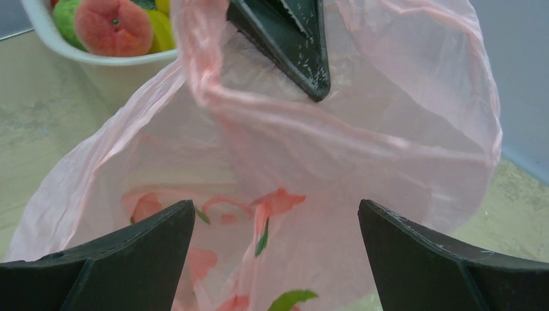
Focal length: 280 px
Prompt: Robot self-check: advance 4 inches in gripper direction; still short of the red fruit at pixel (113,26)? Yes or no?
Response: Yes

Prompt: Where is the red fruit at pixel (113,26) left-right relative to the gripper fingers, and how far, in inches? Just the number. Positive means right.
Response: -7.2

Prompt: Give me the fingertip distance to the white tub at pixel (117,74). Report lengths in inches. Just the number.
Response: 11.8

